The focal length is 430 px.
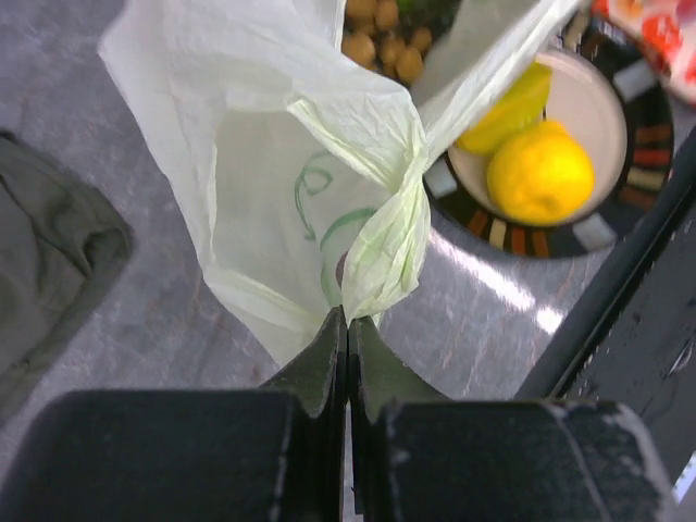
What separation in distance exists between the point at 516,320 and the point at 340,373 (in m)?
0.307

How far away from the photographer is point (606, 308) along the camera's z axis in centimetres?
37.0

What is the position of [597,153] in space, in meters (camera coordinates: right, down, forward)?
(0.210, -0.094, 0.364)

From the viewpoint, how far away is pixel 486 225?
1.135 feet

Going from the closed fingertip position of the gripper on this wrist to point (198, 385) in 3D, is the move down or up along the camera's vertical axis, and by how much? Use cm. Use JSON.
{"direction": "down", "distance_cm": 8.2}

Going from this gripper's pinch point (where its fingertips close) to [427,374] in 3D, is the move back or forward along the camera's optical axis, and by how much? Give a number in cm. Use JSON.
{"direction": "forward", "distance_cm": 20.5}

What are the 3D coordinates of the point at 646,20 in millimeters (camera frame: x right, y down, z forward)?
(248, -206, 358)

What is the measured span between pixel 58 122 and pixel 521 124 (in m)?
0.385

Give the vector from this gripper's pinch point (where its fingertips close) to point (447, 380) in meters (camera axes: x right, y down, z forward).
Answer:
(0.080, 0.079, 0.206)

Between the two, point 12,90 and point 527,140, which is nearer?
point 527,140

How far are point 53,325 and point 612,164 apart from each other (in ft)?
1.582

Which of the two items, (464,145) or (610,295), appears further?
(610,295)

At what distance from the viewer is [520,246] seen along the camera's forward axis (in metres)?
0.343

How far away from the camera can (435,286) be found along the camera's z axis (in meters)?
0.361

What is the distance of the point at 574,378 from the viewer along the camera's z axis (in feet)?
1.183

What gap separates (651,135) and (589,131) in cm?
4.9

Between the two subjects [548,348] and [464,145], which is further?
[548,348]

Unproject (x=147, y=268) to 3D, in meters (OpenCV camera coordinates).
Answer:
(-0.172, 0.005, 0.353)

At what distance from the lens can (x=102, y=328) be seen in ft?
1.140

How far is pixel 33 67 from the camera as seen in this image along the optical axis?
14.39 inches

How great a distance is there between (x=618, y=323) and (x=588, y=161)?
5.84 inches

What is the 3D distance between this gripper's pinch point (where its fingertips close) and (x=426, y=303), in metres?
0.220

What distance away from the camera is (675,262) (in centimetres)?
37.1

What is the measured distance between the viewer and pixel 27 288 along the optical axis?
0.322m

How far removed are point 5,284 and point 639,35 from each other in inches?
21.62
